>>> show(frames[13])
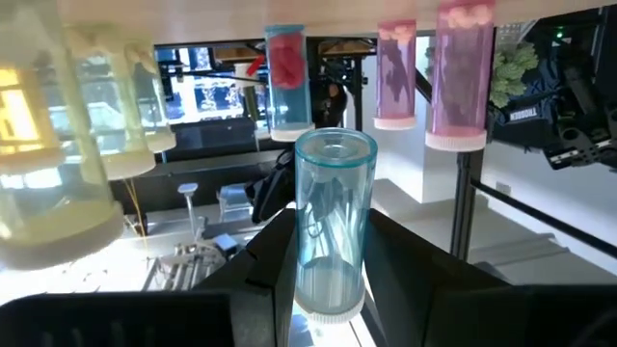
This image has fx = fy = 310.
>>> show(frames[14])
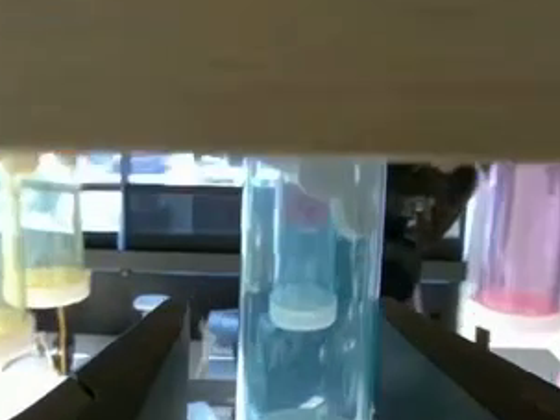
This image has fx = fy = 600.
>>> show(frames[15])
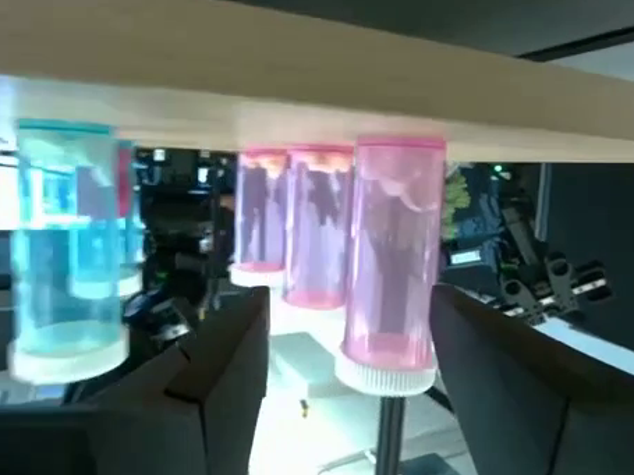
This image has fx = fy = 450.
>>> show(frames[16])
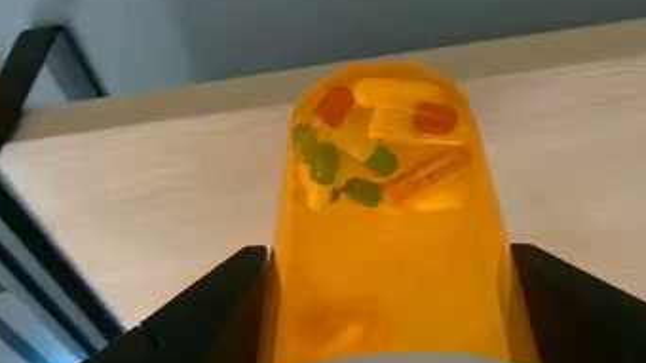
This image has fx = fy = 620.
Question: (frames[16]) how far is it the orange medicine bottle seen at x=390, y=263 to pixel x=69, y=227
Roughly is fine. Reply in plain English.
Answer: Taking depth into account, the orange medicine bottle seen at x=390, y=263 and pixel x=69, y=227 are 0.11 m apart.

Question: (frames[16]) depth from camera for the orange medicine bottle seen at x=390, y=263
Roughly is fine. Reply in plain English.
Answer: The camera sees the orange medicine bottle seen at x=390, y=263 at a depth of 0.09 m.

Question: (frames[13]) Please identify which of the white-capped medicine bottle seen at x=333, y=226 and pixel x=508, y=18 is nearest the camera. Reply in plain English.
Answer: Out of the white-capped medicine bottle seen at x=333, y=226 and pixel x=508, y=18, closest to the camera is the white-capped medicine bottle seen at x=333, y=226.

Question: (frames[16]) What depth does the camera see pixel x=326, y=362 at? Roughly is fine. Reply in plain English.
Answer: The distance between the lens and pixel x=326, y=362 is 0.08 m.

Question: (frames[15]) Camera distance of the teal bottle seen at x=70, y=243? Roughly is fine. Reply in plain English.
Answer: The teal bottle seen at x=70, y=243 sits 0.11 m from the camera.

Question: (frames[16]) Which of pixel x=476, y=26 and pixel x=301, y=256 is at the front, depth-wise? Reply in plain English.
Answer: Looking at pixel x=476, y=26 and pixel x=301, y=256, what sits nearer the lens is pixel x=301, y=256.

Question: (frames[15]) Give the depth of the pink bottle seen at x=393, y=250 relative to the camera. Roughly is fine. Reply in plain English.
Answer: The pink bottle seen at x=393, y=250 sits 0.11 m from the camera.

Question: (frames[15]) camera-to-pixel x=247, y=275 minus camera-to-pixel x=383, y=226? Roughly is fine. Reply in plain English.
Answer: The offset in depth of pixel x=247, y=275 relative to pixel x=383, y=226 is 0.09 m.

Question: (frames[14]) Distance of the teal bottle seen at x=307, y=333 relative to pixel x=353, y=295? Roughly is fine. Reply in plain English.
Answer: As the crow flies, pixel x=353, y=295 to the teal bottle seen at x=307, y=333 is 0.01 m.

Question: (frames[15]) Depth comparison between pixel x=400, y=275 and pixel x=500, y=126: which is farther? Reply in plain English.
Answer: Of pixel x=400, y=275 and pixel x=500, y=126, the one farther from the camera is pixel x=400, y=275.

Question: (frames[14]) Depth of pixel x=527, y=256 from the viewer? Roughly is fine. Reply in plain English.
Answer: The distance from the camera to pixel x=527, y=256 is 0.18 m.

